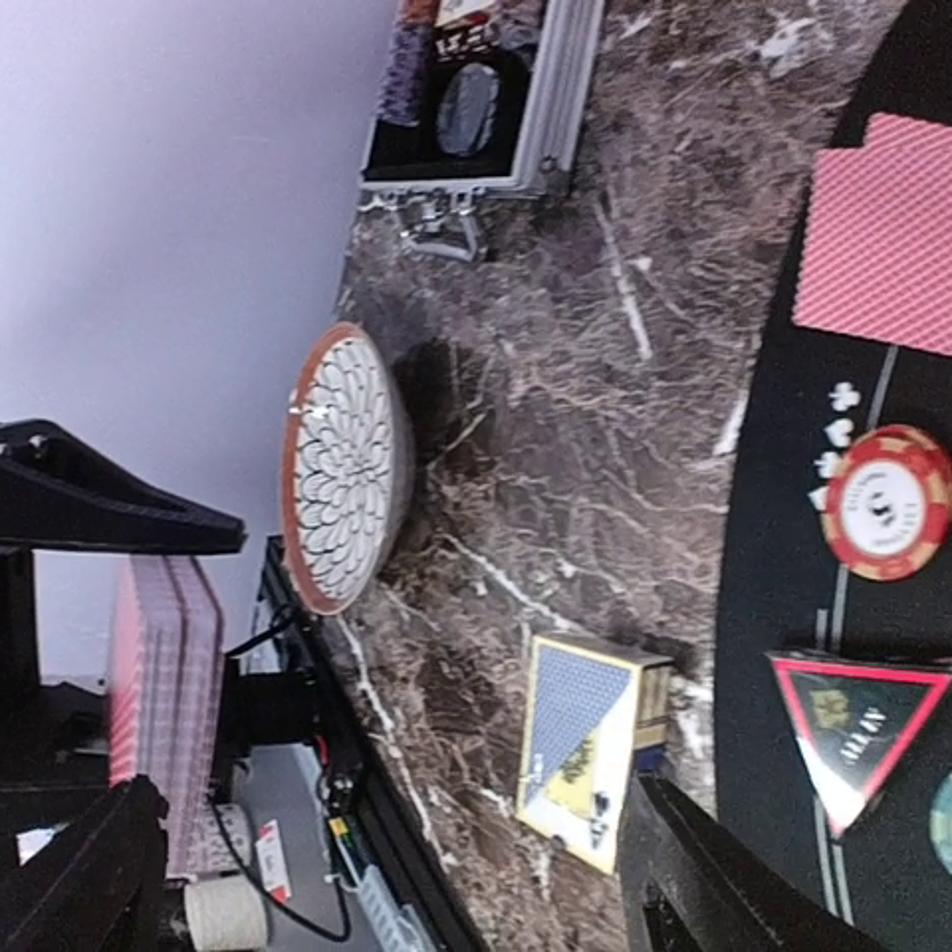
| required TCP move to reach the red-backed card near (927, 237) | right 15.9 centimetres, up 8.7 centimetres, forward 10.4 centimetres |
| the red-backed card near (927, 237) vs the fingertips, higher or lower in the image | higher |
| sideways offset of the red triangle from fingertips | right 13.5 centimetres |
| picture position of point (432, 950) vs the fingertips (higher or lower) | lower |
